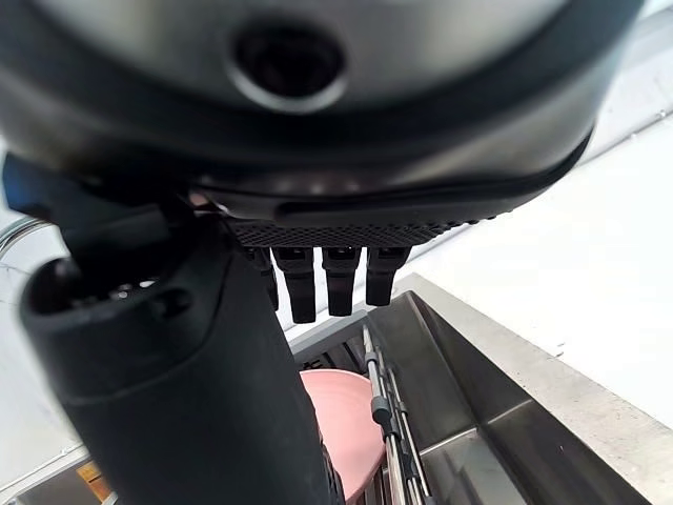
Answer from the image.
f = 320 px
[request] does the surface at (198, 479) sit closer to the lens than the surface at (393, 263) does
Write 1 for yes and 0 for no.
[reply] 1
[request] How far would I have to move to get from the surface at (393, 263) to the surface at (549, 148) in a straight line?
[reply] 0.078 metres
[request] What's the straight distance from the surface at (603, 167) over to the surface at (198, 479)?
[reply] 0.574 metres
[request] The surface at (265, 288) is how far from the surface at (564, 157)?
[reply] 0.068 metres
